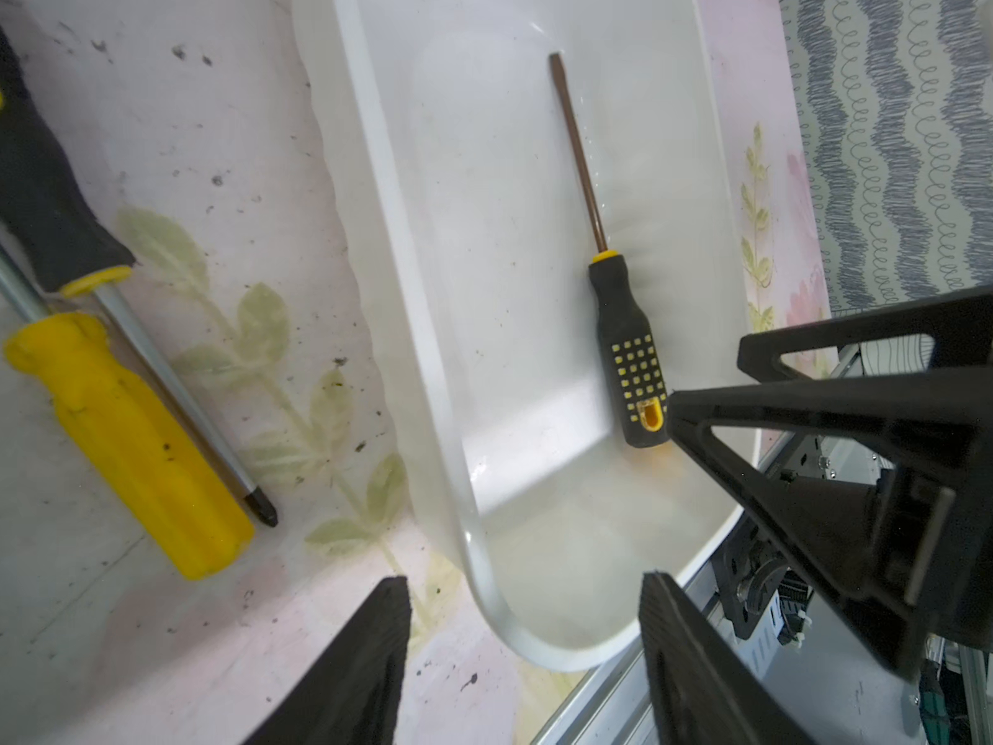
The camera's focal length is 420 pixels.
Query: Test item: indicate whether the yellow-handled screwdriver @ 130,446 is located left or right of the gripper.
Result: Left, as far as I can tell.
Query: Homework: given the wrist camera view, must the robot's hand move up or down to point directly at the yellow-handled screwdriver @ 130,446?
Result: It's up.
Query: After a 3 centimeters push forward along its pointing axis, is the end effector still shy of the yellow-handled screwdriver @ 130,446? (Y/N)
Result: N.
